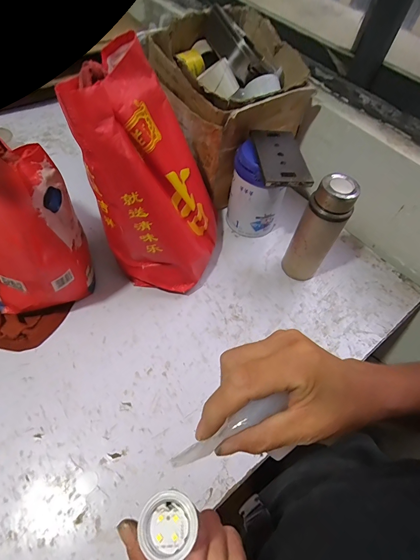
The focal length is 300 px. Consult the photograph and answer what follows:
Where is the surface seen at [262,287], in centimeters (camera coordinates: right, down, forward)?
(11.6, 1.7, 67.1)

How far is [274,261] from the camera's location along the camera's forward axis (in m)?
0.726

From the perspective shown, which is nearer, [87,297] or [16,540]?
[16,540]

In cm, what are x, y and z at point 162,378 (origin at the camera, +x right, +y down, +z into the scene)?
(-8.7, 18.0, 55.1)

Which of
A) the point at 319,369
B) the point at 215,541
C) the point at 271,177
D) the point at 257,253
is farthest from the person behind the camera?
the point at 257,253

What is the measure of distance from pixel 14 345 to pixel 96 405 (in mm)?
196

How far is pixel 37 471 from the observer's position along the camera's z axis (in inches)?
18.03

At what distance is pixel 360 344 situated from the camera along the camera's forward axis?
0.616 metres

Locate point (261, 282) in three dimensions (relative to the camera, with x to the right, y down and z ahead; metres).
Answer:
(0.116, 0.006, 0.675)

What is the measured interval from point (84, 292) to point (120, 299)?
7.1 cm

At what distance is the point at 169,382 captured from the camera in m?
0.548

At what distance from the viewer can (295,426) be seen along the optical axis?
0.183 meters

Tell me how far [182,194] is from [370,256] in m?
0.498

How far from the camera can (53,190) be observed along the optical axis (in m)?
0.478

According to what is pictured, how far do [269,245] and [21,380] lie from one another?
59.5 centimetres

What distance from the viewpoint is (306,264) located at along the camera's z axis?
636 mm

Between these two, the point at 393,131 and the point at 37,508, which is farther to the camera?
the point at 393,131

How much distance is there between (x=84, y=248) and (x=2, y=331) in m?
0.210

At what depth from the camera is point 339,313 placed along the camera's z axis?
25.88 inches

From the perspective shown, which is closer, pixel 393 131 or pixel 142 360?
pixel 142 360

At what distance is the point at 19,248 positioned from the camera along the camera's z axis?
0.436 m

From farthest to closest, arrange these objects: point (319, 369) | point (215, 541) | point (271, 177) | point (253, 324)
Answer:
1. point (253, 324)
2. point (271, 177)
3. point (215, 541)
4. point (319, 369)

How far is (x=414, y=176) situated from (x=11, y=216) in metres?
0.759
